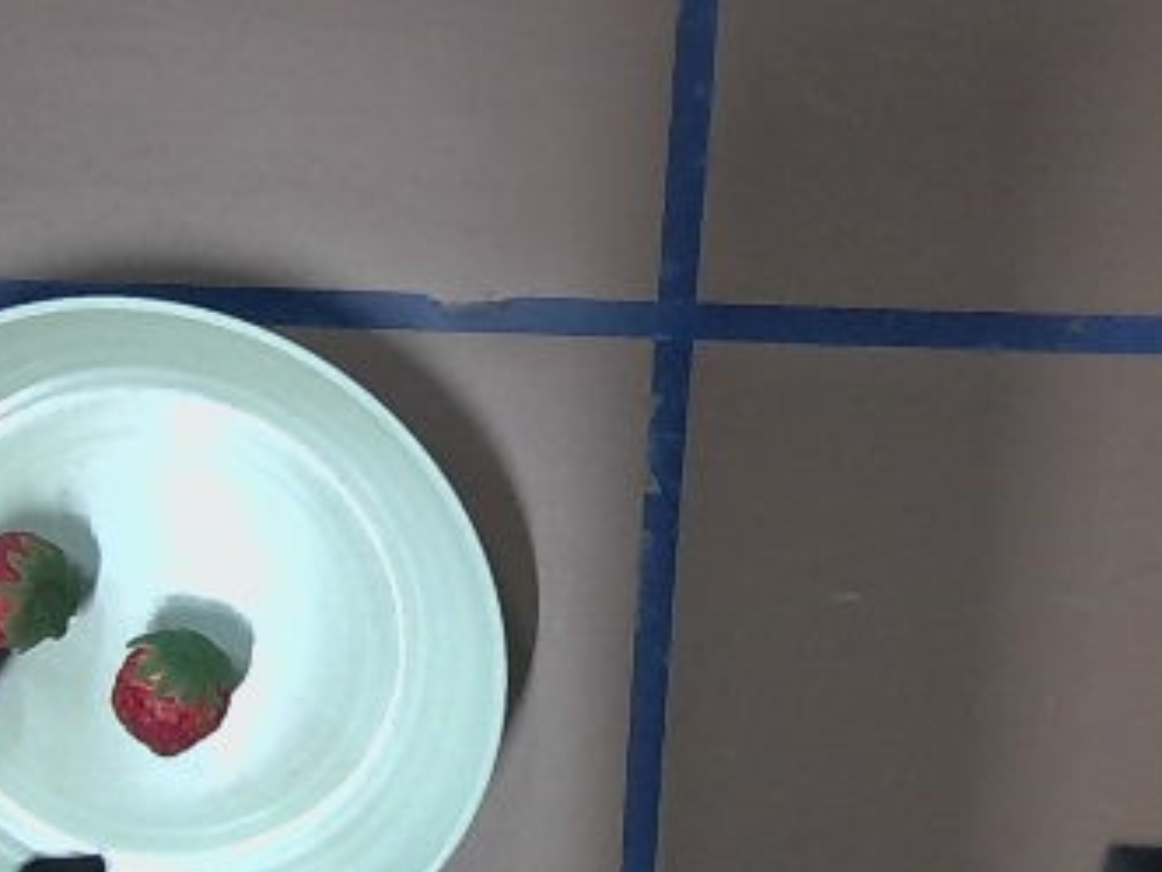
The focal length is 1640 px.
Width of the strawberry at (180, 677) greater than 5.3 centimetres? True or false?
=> False
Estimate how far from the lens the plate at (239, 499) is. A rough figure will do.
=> 43 centimetres from the camera.
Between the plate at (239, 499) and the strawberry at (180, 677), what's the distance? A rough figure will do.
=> Close to 5 centimetres.
